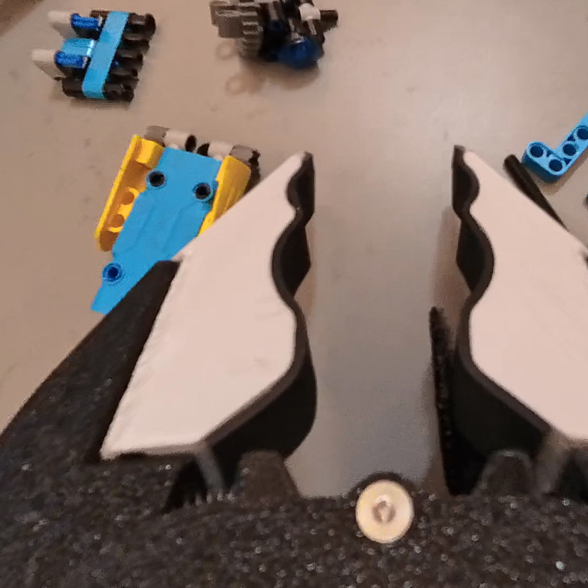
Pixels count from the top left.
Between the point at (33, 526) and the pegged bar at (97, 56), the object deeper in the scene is the pegged bar at (97, 56).
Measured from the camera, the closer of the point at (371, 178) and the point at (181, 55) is the point at (371, 178).
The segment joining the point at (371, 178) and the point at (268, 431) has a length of eleven centimetres.
